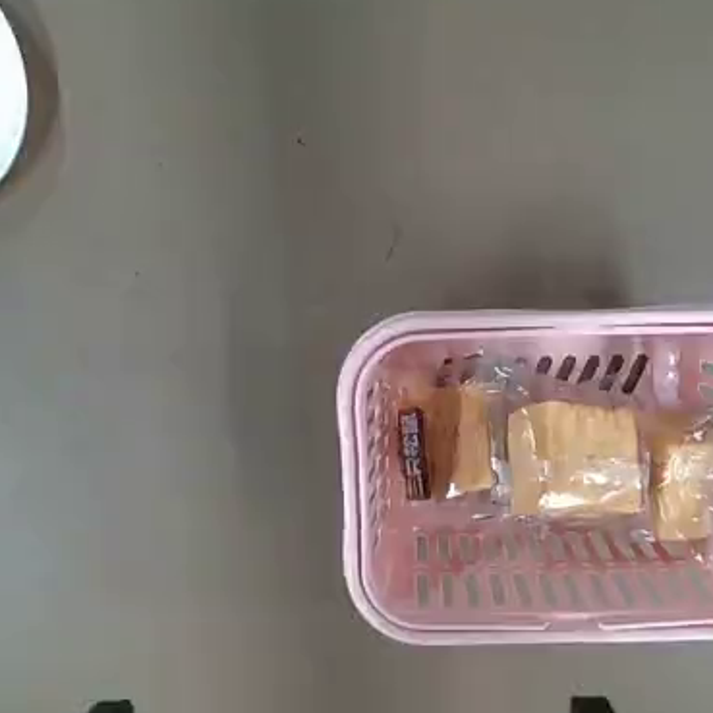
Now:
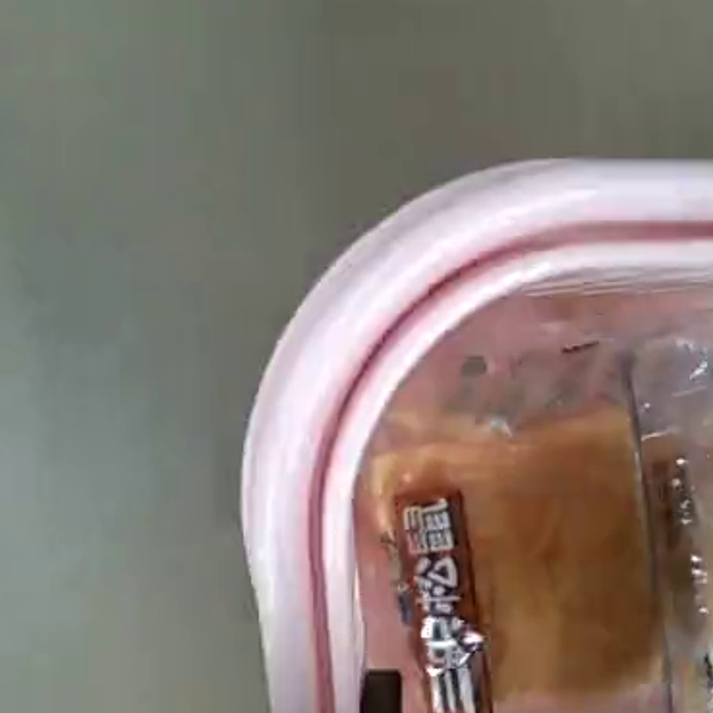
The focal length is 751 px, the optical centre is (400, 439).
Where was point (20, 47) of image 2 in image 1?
[90, 129]
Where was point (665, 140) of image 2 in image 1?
[476, 165]
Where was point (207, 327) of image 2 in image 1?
[213, 292]
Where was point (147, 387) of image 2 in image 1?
[178, 332]
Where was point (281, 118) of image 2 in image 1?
[250, 164]
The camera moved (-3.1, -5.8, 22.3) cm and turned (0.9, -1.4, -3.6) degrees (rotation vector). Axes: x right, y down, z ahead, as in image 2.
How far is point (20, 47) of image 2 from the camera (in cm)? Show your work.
In image 1: (90, 129)
Lens distortion: small
With the camera's turn undone = (90, 129) rotated by (-0.9, 1.4, 3.6) degrees = (132, 128)
Shift in x = 132 - 20 = 112 px
Pixels from centre = 132 - 400 = -268 px
Depth = (focal length * move right - pixels from centre * move ahead) / shift = (751 * (-3.1) - (-268) * 22.3) / 112 = (-2328.1 - (-5976.4)) / 112 = 3648.3 / 112 = 32.6 cm
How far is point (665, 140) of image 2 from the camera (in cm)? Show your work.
In image 1: (476, 165)
Lens distortion: small
With the camera's turn undone = (476, 165) rotated by (-0.9, 1.4, 3.6) degrees = (511, 183)
Shift in x = 511 - 665 = -154 px
Pixels from centre = 511 - 400 = 111 px
Depth = (focal length * move right - pixels from centre * move ahead) / shift = (751 * (-3.1) - 111 * 22.3) / (-154) = (-2328.1 - 2475.3) / (-154) = -4803.4 / (-154) = 31.2 cm
